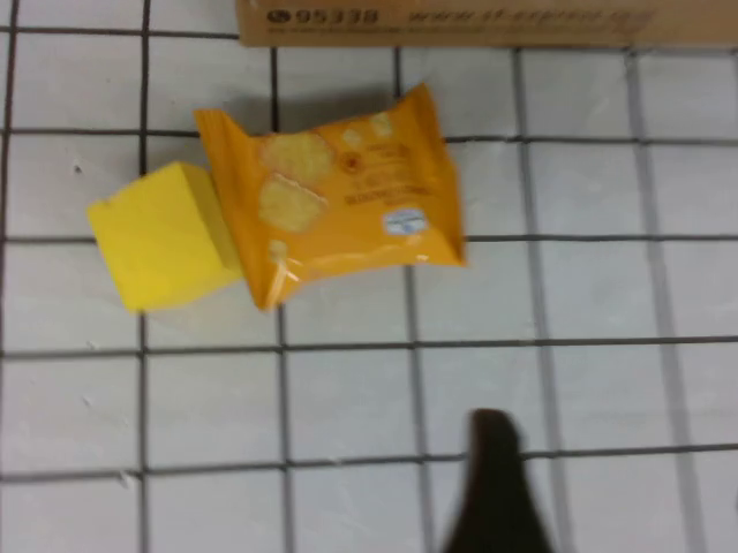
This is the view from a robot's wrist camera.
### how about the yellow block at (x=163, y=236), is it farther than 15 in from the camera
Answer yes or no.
no

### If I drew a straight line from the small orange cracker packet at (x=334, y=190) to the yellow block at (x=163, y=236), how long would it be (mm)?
59 mm

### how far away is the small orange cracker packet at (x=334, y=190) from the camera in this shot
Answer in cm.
24.0 cm

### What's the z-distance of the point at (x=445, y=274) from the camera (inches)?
10.5 in

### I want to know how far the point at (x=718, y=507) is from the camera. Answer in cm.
25.9 cm

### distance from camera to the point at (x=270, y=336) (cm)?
25.6 cm

